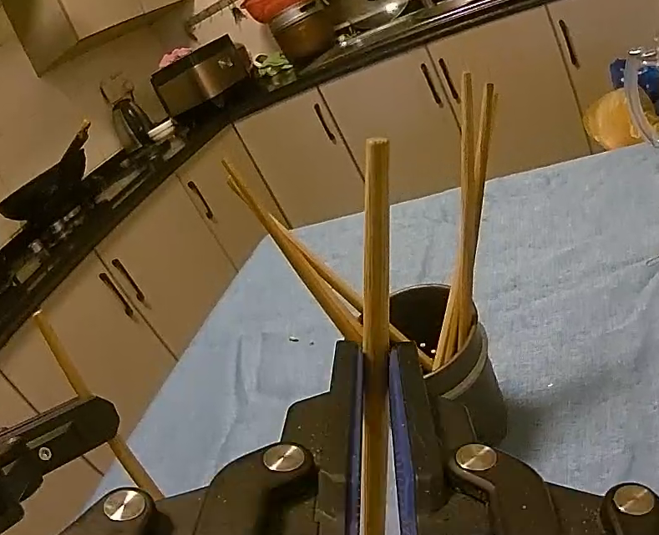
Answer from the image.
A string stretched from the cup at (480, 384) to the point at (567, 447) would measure 0.076 metres.
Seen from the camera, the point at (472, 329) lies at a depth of 0.268 metres.
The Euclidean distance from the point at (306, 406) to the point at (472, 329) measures 0.185 metres.
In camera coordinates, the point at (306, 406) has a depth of 0.102 metres.
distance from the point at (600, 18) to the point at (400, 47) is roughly 0.585 metres
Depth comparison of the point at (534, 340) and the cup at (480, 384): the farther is the point at (534, 340).
